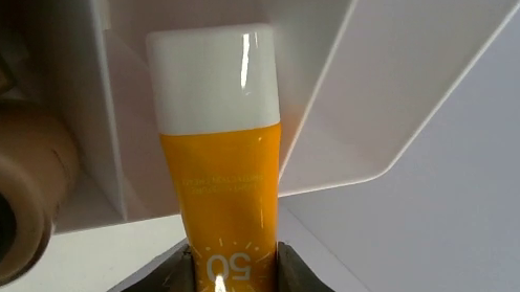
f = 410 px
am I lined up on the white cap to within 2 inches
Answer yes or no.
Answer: No.
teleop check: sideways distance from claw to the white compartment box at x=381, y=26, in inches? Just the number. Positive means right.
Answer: 1.8
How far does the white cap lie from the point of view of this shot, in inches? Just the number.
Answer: 4.1
